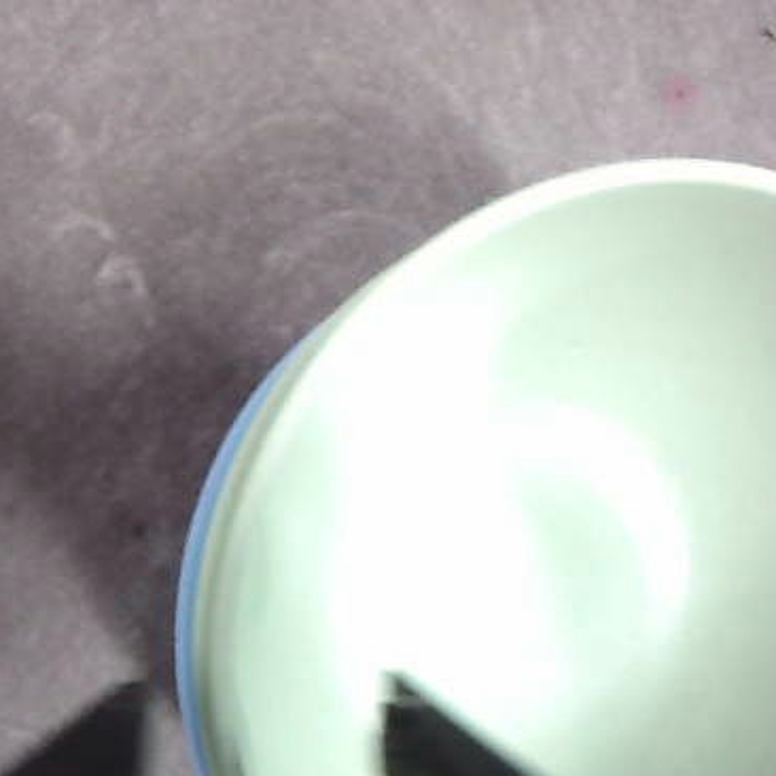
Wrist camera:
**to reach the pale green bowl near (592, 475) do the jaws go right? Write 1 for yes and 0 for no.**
1

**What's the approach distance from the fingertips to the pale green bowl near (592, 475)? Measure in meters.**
0.076

